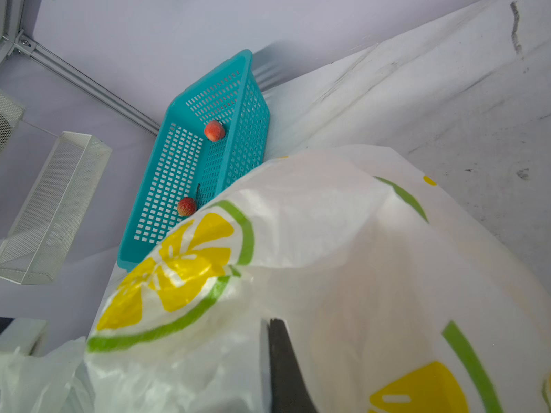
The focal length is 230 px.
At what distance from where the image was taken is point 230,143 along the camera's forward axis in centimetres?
31.2

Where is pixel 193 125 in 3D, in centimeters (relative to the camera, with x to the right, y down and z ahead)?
(-19.2, -17.8, 53.2)

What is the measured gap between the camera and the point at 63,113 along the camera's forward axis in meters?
0.60

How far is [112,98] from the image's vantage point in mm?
670

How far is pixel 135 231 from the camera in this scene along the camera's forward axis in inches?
17.04

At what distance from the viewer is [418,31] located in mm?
320

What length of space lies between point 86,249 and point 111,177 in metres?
0.21

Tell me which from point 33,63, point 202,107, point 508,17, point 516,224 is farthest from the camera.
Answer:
point 33,63

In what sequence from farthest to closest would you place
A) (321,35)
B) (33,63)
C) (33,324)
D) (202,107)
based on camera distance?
(33,63) > (202,107) > (321,35) > (33,324)

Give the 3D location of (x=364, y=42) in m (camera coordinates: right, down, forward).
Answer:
(0.145, -0.253, 0.379)

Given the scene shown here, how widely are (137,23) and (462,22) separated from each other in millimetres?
535

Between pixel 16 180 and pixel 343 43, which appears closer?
pixel 343 43

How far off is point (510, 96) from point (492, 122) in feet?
0.09

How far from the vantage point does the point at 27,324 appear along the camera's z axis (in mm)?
157

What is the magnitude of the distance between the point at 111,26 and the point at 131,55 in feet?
0.21

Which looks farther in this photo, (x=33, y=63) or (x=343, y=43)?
(x=33, y=63)

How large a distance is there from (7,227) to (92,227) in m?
0.17

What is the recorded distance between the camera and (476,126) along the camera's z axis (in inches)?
9.65

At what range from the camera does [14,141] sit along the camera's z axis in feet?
1.72

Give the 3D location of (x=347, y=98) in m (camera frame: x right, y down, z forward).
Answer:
(0.109, -0.155, 0.354)

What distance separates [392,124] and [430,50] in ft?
0.34

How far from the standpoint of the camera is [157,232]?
0.46 meters

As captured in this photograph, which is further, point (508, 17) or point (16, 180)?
point (16, 180)
